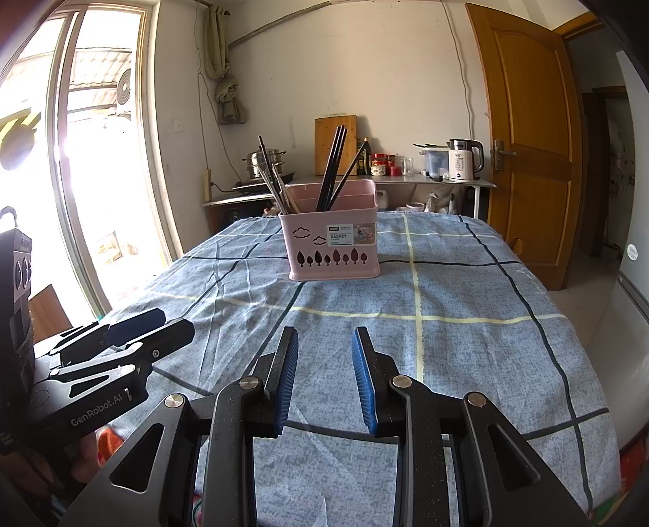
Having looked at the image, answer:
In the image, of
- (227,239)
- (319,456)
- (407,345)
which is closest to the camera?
(319,456)

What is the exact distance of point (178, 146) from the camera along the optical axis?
4.142 feet

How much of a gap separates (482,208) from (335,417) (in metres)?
1.511

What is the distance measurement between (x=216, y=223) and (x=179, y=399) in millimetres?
1850

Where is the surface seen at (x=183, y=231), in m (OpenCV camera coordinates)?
(-0.917, -0.267, 1.442)

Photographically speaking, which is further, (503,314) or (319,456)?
(503,314)

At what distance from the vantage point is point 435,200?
4.803 feet

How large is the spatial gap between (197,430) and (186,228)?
167.9cm

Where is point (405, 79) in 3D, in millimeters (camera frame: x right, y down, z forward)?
(563, -1327, 1266)

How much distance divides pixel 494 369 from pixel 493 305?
0.114m

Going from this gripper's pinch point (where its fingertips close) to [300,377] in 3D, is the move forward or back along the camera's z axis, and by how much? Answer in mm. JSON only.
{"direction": "forward", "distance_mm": 98}

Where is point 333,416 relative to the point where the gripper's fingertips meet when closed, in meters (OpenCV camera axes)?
(0.007, 0.084, 0.054)

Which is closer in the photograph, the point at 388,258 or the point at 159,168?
the point at 388,258

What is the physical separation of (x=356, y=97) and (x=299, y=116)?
0.446 m

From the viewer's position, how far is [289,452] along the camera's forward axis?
15.6 centimetres

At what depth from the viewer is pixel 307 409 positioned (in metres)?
0.193

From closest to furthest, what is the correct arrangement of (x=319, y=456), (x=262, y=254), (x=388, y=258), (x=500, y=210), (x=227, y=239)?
(x=319, y=456) → (x=388, y=258) → (x=262, y=254) → (x=227, y=239) → (x=500, y=210)

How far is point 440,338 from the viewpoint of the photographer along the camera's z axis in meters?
0.245

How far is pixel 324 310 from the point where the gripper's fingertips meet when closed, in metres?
0.194

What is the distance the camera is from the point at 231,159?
175.6 centimetres

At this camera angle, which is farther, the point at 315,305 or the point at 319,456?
the point at 315,305

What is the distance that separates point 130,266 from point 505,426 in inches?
146.15

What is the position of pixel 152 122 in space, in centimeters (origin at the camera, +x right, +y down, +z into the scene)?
(-105.0, -92.4, 105.7)

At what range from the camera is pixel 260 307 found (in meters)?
0.339

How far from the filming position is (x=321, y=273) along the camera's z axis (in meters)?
0.397

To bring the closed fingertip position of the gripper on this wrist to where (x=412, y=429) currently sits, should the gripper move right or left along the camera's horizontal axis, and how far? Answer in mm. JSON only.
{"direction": "right", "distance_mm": 24}

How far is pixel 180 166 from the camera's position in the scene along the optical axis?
1.321 metres
